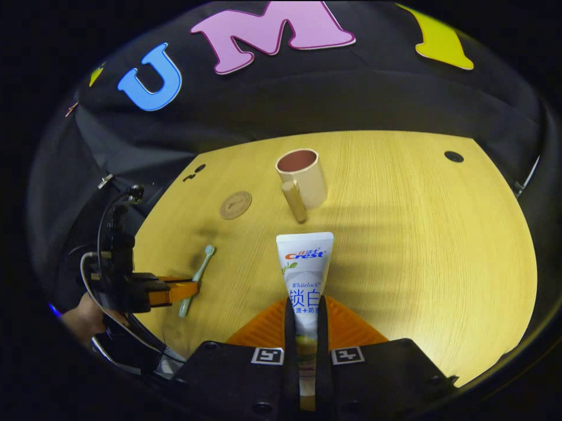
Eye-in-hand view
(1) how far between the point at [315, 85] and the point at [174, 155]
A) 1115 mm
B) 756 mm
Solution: B
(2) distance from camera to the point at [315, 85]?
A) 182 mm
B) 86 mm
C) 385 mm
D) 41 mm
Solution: C
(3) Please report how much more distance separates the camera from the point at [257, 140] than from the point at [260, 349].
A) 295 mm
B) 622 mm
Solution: B
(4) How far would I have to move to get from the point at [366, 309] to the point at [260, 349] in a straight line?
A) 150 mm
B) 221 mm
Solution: B
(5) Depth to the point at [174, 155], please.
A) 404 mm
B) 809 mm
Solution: B
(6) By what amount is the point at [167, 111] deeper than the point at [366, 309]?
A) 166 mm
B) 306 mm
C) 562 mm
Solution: B
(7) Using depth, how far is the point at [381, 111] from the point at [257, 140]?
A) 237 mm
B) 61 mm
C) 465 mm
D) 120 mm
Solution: C
